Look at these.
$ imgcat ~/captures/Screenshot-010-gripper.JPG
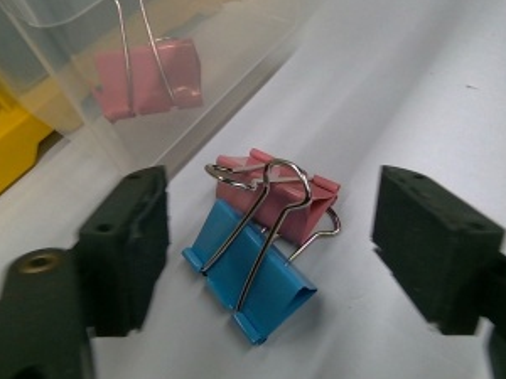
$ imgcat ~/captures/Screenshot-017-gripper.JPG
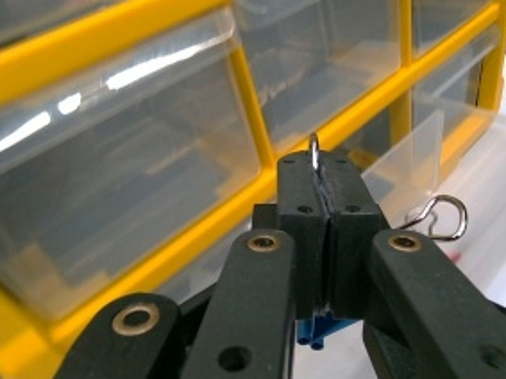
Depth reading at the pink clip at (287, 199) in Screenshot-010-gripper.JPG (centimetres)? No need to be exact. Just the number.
13
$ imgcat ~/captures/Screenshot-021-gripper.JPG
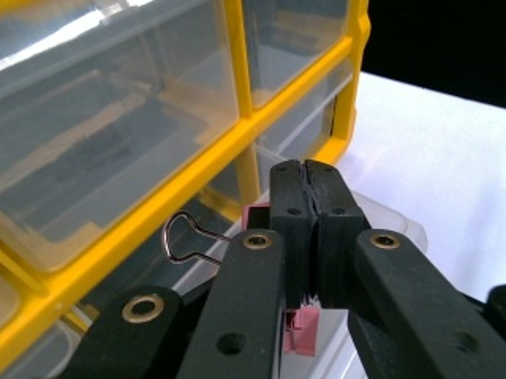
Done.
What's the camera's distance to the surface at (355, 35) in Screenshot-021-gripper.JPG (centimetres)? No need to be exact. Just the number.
25
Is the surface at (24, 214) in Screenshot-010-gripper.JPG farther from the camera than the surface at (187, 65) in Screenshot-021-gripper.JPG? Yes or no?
yes
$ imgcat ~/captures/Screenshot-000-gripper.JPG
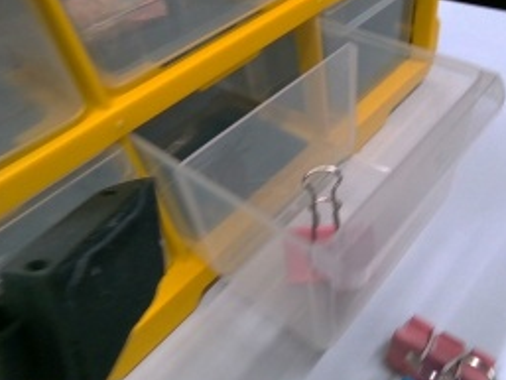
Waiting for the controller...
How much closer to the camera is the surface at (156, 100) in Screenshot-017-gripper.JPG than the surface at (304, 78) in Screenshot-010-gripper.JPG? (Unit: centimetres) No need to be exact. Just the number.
4
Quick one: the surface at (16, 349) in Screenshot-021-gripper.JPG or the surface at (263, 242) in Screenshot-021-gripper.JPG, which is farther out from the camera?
surface at (16, 349) in Screenshot-021-gripper.JPG
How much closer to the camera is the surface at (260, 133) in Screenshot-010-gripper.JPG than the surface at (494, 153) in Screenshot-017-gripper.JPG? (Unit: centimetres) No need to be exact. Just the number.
4
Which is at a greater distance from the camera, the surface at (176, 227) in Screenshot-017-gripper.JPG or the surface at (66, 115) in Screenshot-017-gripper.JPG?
surface at (176, 227) in Screenshot-017-gripper.JPG
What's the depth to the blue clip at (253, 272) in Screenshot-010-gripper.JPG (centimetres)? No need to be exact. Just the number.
12
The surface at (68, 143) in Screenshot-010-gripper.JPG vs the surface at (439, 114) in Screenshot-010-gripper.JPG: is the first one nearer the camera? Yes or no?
no
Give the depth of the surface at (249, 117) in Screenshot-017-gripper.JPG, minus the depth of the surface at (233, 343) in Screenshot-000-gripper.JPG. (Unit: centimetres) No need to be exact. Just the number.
-4
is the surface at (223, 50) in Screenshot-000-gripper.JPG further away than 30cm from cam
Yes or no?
no
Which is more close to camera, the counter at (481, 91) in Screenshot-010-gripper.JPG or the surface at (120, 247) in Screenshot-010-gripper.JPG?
surface at (120, 247) in Screenshot-010-gripper.JPG
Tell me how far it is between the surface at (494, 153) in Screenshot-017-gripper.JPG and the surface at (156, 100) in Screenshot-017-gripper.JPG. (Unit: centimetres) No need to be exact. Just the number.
19
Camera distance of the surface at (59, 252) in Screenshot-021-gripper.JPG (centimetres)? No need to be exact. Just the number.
13
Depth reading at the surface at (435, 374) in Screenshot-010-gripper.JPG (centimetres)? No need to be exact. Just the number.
10
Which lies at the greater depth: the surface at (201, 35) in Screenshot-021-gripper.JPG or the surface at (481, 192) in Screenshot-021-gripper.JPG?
surface at (481, 192) in Screenshot-021-gripper.JPG
